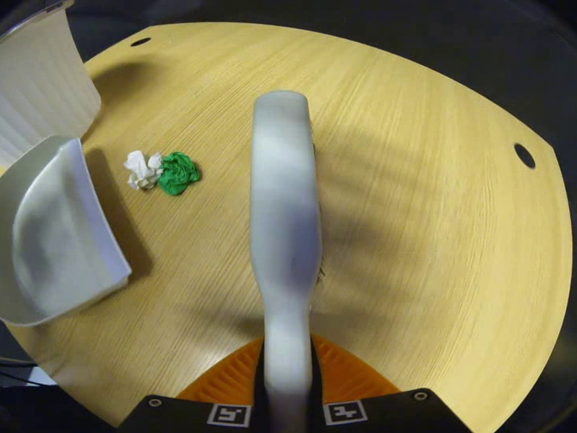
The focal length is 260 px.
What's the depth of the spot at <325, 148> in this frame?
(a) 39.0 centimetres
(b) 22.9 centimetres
b
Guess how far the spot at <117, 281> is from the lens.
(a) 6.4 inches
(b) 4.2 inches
a
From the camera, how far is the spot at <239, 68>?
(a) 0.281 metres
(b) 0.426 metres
a
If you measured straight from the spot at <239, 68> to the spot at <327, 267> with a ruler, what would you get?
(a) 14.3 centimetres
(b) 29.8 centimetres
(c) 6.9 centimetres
b
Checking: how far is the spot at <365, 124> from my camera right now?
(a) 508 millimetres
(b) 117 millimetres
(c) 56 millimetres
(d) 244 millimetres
d
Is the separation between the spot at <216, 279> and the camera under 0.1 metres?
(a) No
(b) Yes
a
